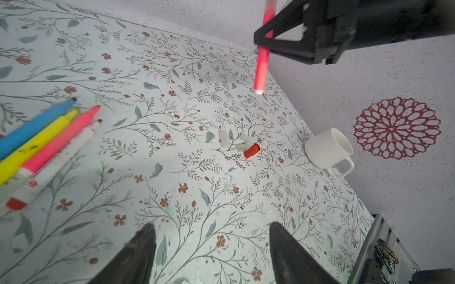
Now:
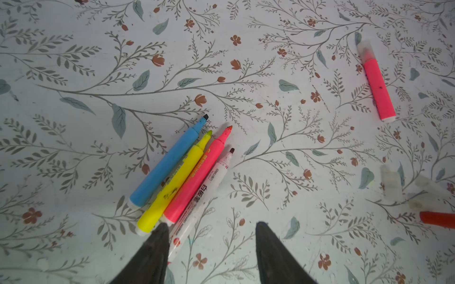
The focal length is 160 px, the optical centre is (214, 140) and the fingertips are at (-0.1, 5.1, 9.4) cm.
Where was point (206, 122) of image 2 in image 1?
[75, 104]
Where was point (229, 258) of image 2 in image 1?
[97, 197]
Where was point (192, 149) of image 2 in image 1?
[57, 119]
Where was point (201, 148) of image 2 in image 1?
[68, 119]
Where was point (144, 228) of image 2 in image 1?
out of view
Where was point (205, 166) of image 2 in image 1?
[71, 130]
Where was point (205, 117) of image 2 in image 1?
[73, 98]
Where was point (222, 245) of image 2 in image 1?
[90, 189]
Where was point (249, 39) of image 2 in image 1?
[118, 57]
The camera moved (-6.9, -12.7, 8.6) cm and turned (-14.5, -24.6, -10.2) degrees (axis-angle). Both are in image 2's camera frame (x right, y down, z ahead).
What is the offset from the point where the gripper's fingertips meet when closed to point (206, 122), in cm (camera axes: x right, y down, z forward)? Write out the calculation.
Same point in image 1: (75, 104)
Lens distortion: small
Corrected for the turn = (75, 104) rotated by (14.5, 24.6, 10.2) degrees = (170, 55)
Parallax in y = 55 − 122 = -67 px
Pixels from centre = 55 − 140 = -85 px
Depth = (focal length × move down − pixels from centre × move ahead) ÷ parallax = (160 × (-12.7) − (-85) × 8.6) ÷ (-67) = (-2032 − (-731)) ÷ (-67) = -1301 ÷ (-67) = 19.4 cm
Right of the camera ≈ -1.0 cm
Down from the camera ≈ -2.0 cm
Offset = (right, down, depth) − fingertips = (-1.0, -2.0, 19.4) − (-0.1, 5.1, 9.4) = (-0.9, -7.1, 10.0) cm
Between the fingers? no
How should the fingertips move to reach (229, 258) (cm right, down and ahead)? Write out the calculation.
Same point in image 1: (97, 197)
Lens distortion: small
Corrected for the turn = (97, 197) rotated by (14.5, 24.6, 10.2) degrees = (181, 137)
Parallax in y = 137 − 258 = -121 px
Pixels from centre = 137 − 140 = -3 px
Depth = (focal length × move down − pixels from centre × move ahead) ÷ parallax = (160 × (-12.7) − (-3) × 8.6) ÷ (-121) = (-2032 − (-25.8)) ÷ (-121) = -2006.2 ÷ (-121) = 16.6 cm
Right of the camera ≈ 1.6 cm
Down from the camera ≈ 11.5 cm
Offset = (right, down, depth) − fingertips = (1.6, 11.5, 16.6) − (-0.1, 5.1, 9.4) = (1.7, 6.4, 7.2) cm
Between the fingers? no
